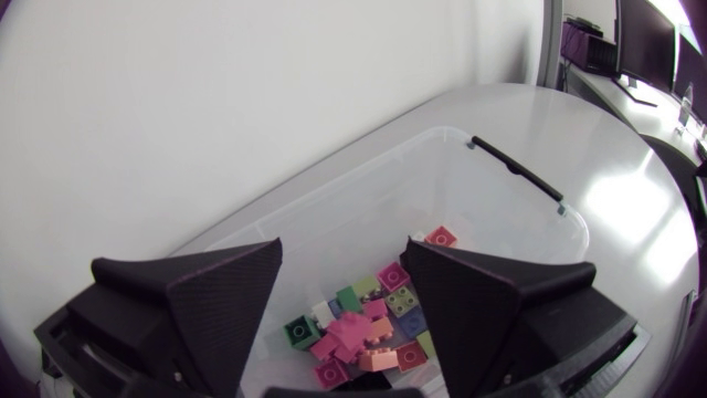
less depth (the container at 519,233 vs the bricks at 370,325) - The container.
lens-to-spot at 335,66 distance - 45.4 cm.
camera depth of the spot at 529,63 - 100.2 cm.
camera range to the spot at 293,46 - 38.7 cm.
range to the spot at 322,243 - 23.2 cm.
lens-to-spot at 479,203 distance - 23.5 cm.
